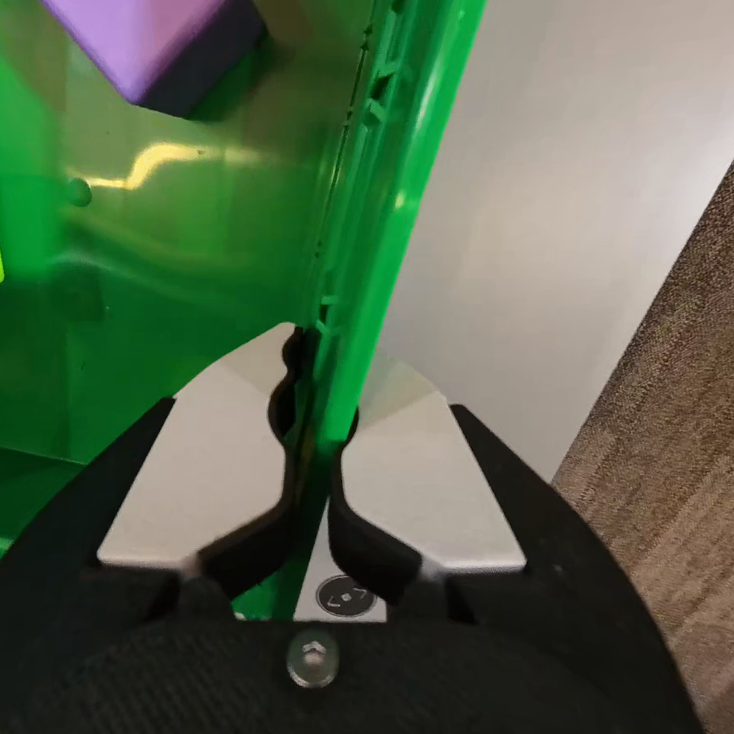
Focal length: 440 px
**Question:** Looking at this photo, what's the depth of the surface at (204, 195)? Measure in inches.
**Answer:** About 6 inches.

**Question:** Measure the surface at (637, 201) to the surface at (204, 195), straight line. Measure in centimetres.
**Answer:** About 16 centimetres.

